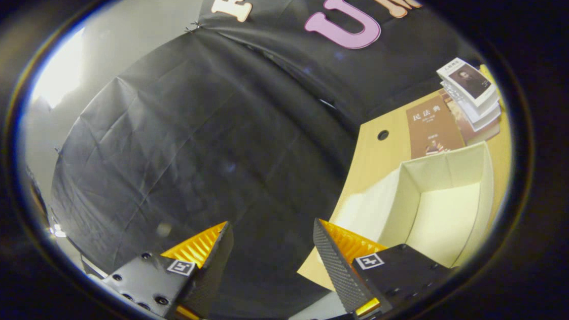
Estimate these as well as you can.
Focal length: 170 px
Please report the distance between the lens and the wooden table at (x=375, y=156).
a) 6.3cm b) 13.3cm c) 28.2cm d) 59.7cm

d

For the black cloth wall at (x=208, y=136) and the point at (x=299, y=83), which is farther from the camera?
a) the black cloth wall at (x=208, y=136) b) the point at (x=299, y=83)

b

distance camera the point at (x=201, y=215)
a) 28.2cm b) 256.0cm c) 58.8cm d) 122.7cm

c

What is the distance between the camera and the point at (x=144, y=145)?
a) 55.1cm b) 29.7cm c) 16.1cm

a

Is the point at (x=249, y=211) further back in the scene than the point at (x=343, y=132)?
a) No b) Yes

a

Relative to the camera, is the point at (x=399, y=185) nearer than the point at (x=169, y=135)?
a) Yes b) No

a

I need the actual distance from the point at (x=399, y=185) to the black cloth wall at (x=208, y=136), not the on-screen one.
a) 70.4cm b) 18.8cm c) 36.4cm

a

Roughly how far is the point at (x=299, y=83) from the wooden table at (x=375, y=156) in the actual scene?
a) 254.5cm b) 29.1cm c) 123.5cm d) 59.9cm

d

